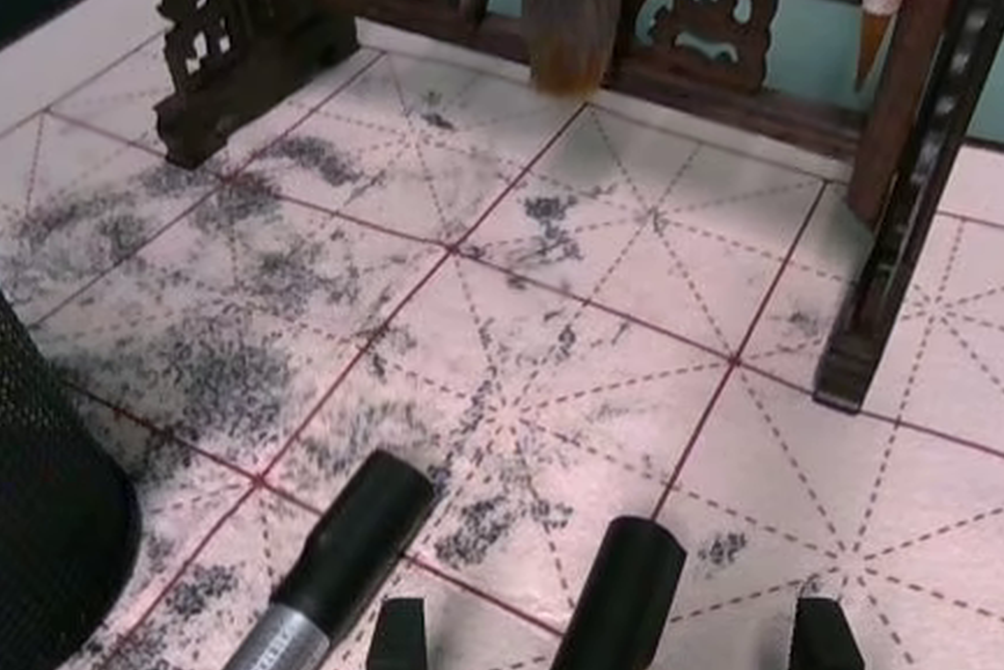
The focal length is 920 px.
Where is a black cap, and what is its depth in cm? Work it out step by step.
Position in the image: (610, 641)
Edge pixels: (580, 598), (663, 630)
Apparent size = √((663 - 580)² + (630 - 598)²) = 89 px
Real size ≈ 2.0 cm
Distance from the camera = focal length · real size / apparent size = 920 · 2.0 / 89 = 20.7 cm
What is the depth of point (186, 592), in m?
0.223
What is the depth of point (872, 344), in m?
0.248
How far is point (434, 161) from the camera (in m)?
0.336
